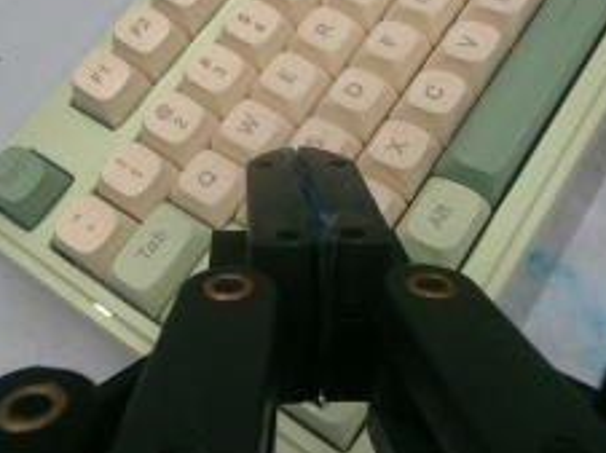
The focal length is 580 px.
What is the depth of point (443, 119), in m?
0.151
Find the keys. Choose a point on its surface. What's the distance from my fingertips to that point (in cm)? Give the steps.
Where the fingertips would meet: at (291, 211), depth ~ 10.8 cm
Keys: at (288, 87), depth ~ 16.2 cm
Forward = object depth - fingertip depth = 16.2 - 10.8 = 5.4 cm
Right of the fingertips ~ 0.1 cm
Down from the fingertips ~ -3.7 cm
Total distance = sqrt(forward**2 + right**2 + down**2) = sqrt(5.4**2 + 0.1**2 + (-3.7)**2) = 6.5 cm
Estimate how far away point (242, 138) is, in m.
0.158
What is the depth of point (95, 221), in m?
0.152
